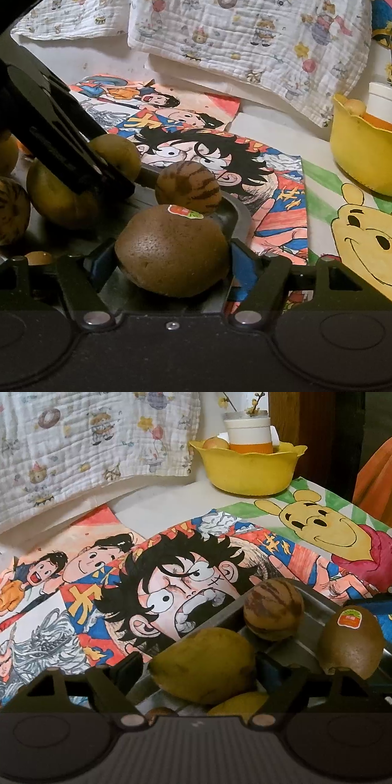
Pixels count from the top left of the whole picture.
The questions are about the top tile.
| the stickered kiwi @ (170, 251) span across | 56 mm |
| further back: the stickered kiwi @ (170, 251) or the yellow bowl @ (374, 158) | the yellow bowl |
